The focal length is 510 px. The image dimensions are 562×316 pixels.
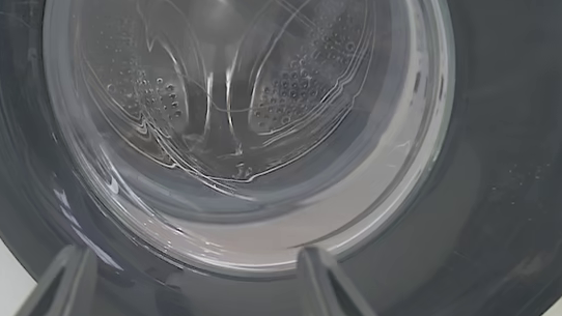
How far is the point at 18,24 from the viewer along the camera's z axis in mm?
367

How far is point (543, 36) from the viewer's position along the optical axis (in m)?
0.279

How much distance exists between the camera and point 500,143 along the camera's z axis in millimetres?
306

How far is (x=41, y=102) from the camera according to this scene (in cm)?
38.8

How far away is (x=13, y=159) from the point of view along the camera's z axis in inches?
15.23

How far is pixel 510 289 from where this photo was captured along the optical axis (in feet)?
0.998

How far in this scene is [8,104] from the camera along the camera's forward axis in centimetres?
37.9

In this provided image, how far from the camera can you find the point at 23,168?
1.281 feet

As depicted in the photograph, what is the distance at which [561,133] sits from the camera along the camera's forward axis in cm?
28.0
